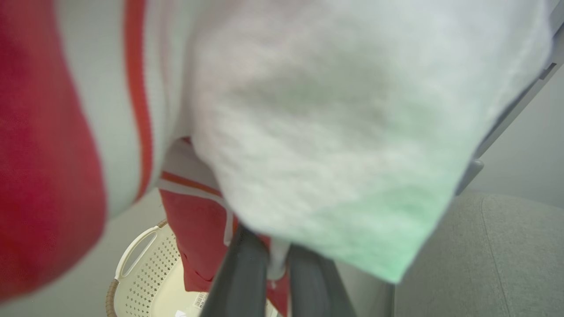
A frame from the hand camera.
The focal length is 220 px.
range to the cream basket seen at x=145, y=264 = 0.438 meters
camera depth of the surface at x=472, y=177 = 0.578 meters
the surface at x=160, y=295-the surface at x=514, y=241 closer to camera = The surface at x=514, y=241
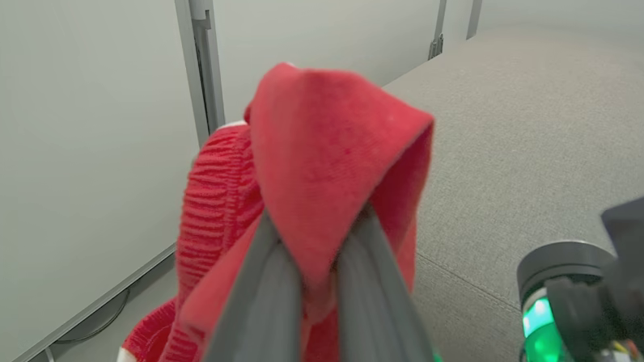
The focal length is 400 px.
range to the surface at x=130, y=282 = 0.743 meters
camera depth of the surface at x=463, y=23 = 1.438 meters
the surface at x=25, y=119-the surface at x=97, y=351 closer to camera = The surface at x=25, y=119
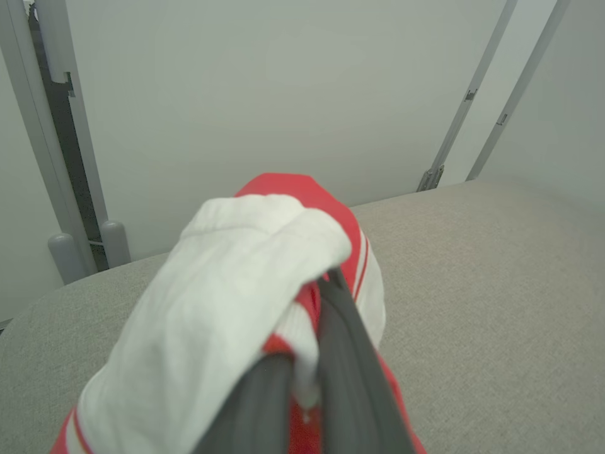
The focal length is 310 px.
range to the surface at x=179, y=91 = 0.495 meters
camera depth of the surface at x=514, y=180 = 0.814 meters
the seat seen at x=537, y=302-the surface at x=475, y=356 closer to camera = The surface at x=475, y=356
